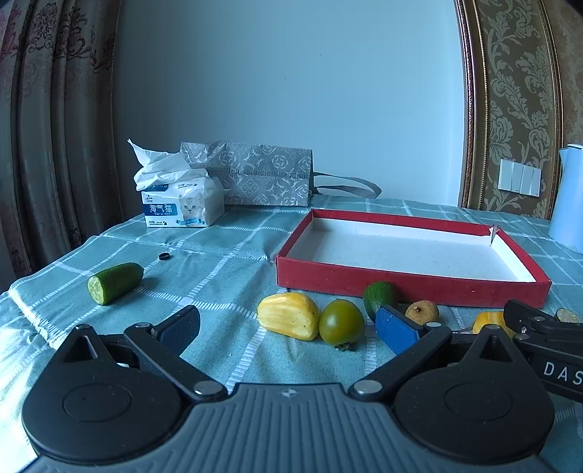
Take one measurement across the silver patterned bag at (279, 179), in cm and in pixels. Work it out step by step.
Physical size ~ 11.8 cm
Endpoints: (279, 205), (281, 146)
Apparent size = sqrt((281 - 279)**2 + (205 - 146)**2) = 59 px
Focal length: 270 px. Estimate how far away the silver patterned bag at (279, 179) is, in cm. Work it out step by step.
Distance = focal length * physical size / apparent size = 270 * 11.8 / 59 = 54.0 cm
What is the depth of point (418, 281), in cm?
23.1
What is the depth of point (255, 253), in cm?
35.1
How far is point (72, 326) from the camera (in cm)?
19.7
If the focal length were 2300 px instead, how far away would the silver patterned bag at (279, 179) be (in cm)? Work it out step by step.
Distance = focal length * physical size / apparent size = 2300 * 11.8 / 59 = 460.0 cm
